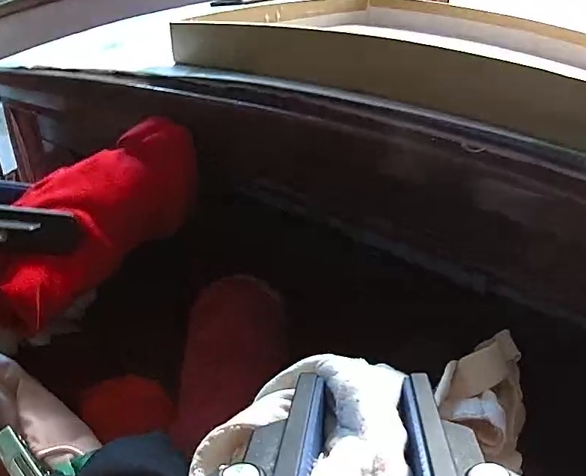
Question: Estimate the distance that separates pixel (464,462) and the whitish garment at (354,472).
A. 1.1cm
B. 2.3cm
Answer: B.

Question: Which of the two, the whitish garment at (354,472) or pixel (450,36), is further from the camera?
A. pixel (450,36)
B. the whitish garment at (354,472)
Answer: A.

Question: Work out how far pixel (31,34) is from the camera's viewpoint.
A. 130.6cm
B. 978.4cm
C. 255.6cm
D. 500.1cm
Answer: A.

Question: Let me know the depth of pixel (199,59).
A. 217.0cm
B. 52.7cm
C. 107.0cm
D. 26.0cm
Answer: D.

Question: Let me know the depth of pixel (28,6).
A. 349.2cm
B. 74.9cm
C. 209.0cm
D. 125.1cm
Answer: D.

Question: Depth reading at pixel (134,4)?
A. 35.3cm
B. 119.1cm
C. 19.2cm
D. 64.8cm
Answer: B.

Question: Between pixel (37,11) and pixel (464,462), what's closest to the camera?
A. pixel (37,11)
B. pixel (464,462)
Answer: B.

